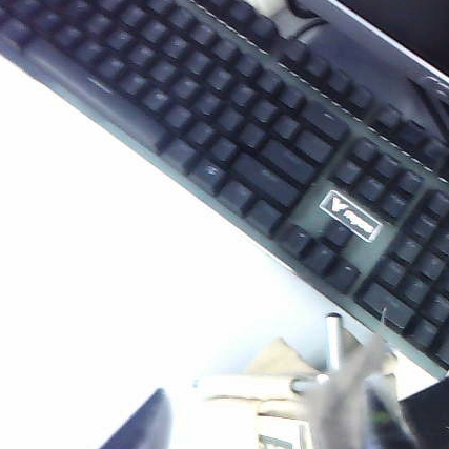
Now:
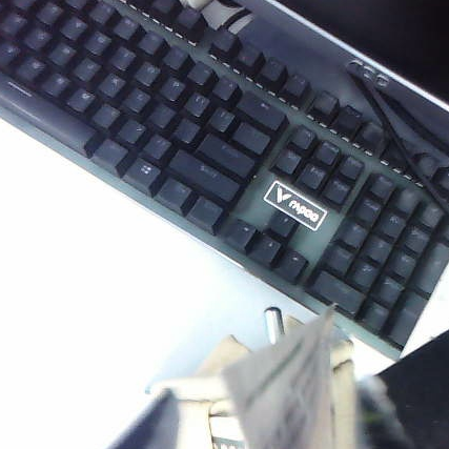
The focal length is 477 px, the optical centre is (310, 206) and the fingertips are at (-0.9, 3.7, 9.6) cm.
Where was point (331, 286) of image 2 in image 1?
[382, 299]
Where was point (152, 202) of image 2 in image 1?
[215, 202]
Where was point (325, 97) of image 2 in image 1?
[389, 110]
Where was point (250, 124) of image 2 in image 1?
[313, 132]
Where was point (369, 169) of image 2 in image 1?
[427, 185]
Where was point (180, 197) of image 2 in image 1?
[241, 198]
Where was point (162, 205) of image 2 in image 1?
[224, 206]
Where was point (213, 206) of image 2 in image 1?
[272, 210]
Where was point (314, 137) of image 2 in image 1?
[375, 149]
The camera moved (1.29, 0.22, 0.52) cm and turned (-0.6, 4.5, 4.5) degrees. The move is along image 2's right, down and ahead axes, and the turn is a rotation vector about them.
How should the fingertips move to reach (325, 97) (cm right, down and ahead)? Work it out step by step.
Match in image 1: (389, 110)
Lens distortion: small
Corrected for the turn = (389, 110) rotated by (0.6, -4.5, -4.5) degrees = (343, 101)
Disparity in x = 343 - 325 = 18 px
Pixels from centre = 343 - 310 = 33 px
Depth = (focal length * move right - pixels from centre * move ahead) / disparity = (477 * 1.29 - 33 * 0.52) / 18 = (615.33 - 17.16) / 18 = 598.17 / 18 = 33.2 cm
Right of the camera = (x - centre x) * depth / focal length = (325 - 310) * 33.2 / 477 = 1.0 cm
Down from the camera = (y - centre y) * depth / focal length = (97 - 206) * 33.2 / 477 = -7.6 cm
From the fingertips = (right, down, depth) - fingertips = (1.0, -7.6, 33.2) - (-0.9, 3.7, 9.6) = (1.9, -11.3, 23.6) cm
Would closing now pinch that exact spot? no
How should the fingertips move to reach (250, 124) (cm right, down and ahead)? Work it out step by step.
Match in image 1: (313, 132)
Lens distortion: small
Corrected for the turn = (313, 132) rotated by (0.6, -4.5, -4.5) degrees = (269, 128)
Disparity in x = 269 - 250 = 19 px
Pixels from centre = 269 - 310 = -41 px
Depth = (focal length * move right - pixels from centre * move ahead) / disparity = (477 * 1.29 - (-41) * 0.52) / 19 = (615.33 - (-21.32)) / 19 = 636.65 / 19 = 33.5 cm
Right of the camera = (x - centre x) * depth / focal length = (250 - 310) * 33.5 / 477 = -4.2 cm
Down from the camera = (y - centre y) * depth / focal length = (124 - 206) * 33.5 / 477 = -5.8 cm
From the fingertips = (right, down, depth) - fingertips = (-4.2, -5.8, 33.5) - (-0.9, 3.7, 9.6) = (-3.3, -9.5, 23.9) cm
Would closing now pinch that exact spot? no
